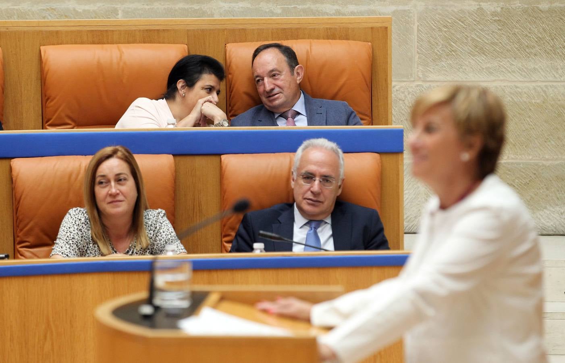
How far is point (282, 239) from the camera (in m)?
13.74
